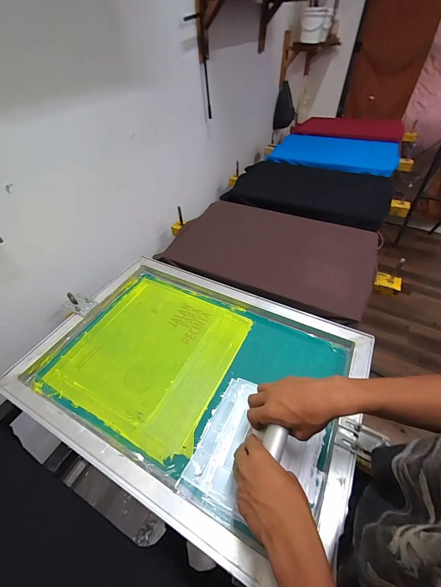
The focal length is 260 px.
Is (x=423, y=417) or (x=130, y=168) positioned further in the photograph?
(x=130, y=168)

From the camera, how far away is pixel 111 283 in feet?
2.30

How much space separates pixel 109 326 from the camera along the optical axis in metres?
0.64

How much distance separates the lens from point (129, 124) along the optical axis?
1029 mm

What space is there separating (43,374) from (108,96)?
3.190ft

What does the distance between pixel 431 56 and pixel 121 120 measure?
196.7 centimetres

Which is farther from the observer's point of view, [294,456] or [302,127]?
[302,127]

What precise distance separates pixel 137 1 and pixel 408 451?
3.439 feet

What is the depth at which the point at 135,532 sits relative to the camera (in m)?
0.44

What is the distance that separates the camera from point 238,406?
50.0cm

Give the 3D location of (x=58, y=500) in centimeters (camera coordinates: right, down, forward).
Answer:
(-34.5, 44.2, 54.9)

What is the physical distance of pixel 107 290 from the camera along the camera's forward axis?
0.69m

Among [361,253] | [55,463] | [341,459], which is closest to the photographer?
[341,459]

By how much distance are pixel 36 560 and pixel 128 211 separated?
1105 mm

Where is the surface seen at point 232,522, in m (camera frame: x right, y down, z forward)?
(0.018, 0.343, 0.384)

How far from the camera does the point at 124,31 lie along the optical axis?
2.374ft

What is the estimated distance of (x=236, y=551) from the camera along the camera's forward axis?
0.35 m

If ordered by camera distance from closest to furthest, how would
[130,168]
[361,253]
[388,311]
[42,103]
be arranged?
[361,253] → [42,103] → [130,168] → [388,311]

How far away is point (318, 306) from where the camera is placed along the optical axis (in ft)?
2.21

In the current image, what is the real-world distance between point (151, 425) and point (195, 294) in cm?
34.2

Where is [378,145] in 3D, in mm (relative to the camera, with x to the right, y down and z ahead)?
(915, -856, 1489)

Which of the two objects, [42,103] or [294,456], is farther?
[42,103]

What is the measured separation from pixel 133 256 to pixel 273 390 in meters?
1.01
